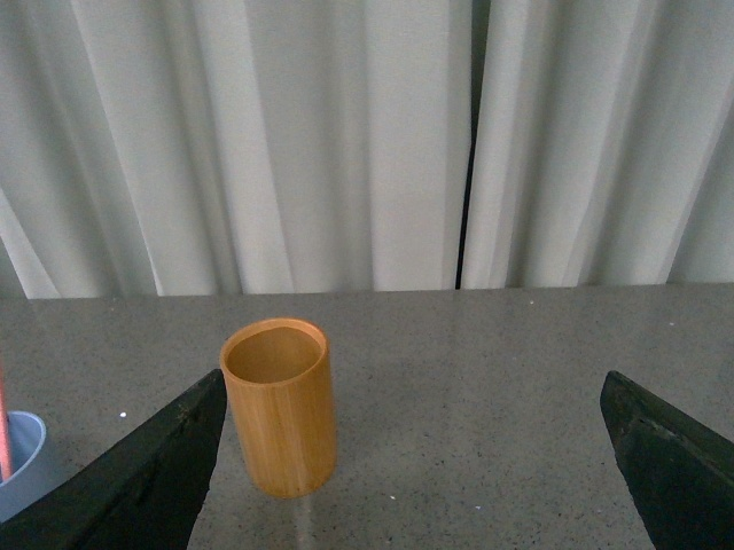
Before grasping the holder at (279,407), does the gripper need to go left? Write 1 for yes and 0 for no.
1
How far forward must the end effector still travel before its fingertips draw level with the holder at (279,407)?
15.4 centimeters
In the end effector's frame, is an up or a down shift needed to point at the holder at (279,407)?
down
